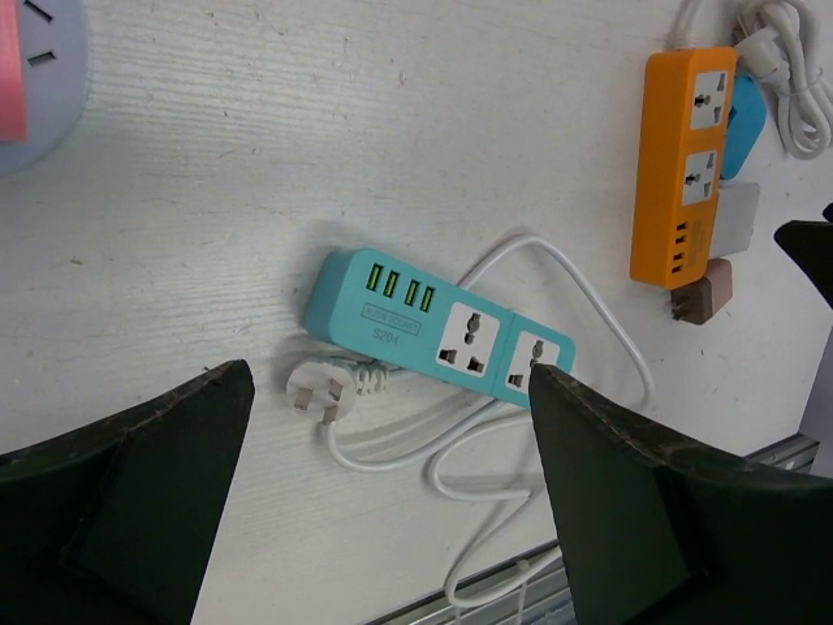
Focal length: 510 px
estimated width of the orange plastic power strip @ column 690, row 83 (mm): 57
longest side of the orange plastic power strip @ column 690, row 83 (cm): 15.3
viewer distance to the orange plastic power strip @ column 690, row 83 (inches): 12.4
